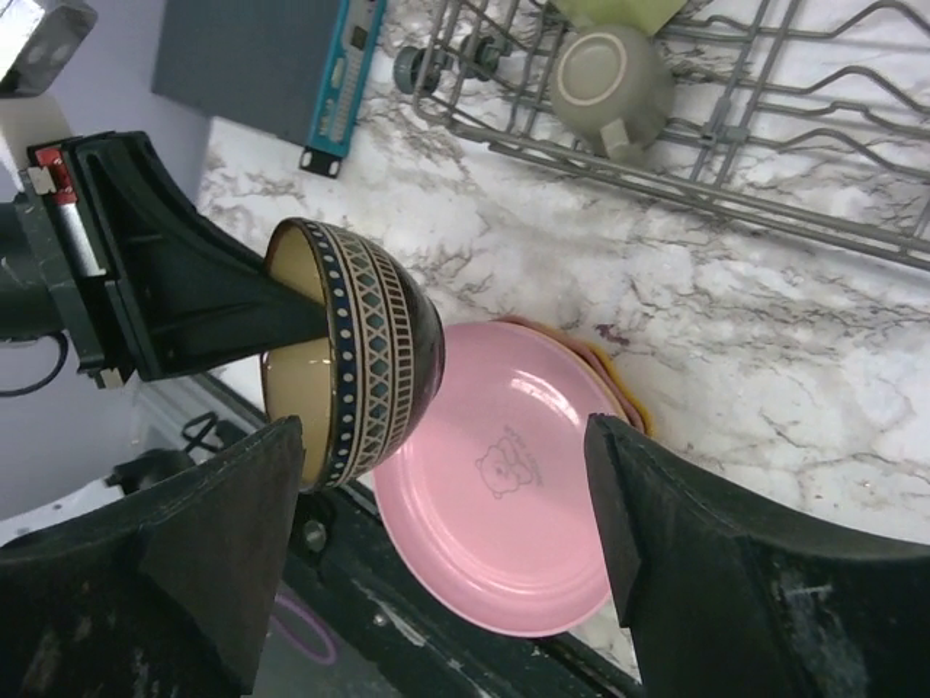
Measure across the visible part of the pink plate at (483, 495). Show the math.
True span ~ 19.8 cm
Edges: (488, 629), (498, 324)
Span in pixels = sqrt((498 - 488)**2 + (629 - 324)**2) = 305 px
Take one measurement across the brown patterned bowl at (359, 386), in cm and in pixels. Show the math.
True span ~ 9.1 cm
Edges: (348, 480), (358, 236)
Span in pixels = sqrt((358 - 348)**2 + (480 - 236)**2) = 244 px
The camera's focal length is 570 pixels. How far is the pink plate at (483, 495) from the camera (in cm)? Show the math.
Depth = focal length * true span / span in pixels = 570 * 19.8 / 305 = 37.0 cm
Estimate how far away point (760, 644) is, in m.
0.064
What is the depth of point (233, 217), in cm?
61.9
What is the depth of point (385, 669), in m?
0.504
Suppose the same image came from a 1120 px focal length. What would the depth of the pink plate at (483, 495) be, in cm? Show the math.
Depth = focal length * true span / span in pixels = 1120 * 19.8 / 305 = 72.7 cm
